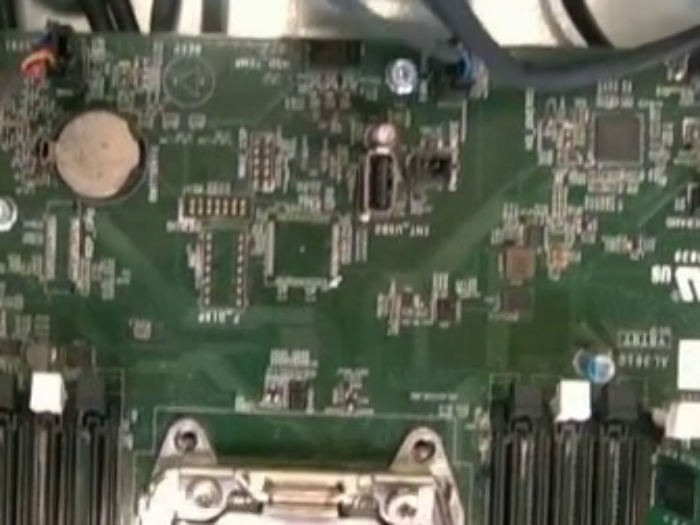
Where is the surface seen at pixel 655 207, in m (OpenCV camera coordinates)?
(0.072, -0.013, 0.204)

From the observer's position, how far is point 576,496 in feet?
0.65

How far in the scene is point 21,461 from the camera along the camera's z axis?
0.612 feet

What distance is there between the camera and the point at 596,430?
196 mm

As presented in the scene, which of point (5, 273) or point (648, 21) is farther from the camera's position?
point (648, 21)

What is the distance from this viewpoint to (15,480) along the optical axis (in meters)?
0.19

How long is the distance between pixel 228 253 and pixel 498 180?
66 millimetres

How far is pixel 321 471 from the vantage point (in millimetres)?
191

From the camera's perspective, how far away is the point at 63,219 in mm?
191

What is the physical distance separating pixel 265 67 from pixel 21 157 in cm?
6.2

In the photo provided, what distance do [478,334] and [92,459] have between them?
0.312 ft

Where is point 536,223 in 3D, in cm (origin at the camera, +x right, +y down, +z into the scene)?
(4.4, -0.9, 20.1)

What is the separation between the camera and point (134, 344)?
0.630 ft

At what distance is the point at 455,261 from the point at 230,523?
0.08 metres

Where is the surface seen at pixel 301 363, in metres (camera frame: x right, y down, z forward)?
(-0.012, 0.024, 0.196)

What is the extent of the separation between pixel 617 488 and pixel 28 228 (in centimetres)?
15.1

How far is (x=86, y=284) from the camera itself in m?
0.19

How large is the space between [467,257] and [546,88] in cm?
4.2

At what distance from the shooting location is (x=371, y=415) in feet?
0.65

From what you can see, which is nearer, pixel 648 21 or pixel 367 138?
pixel 367 138
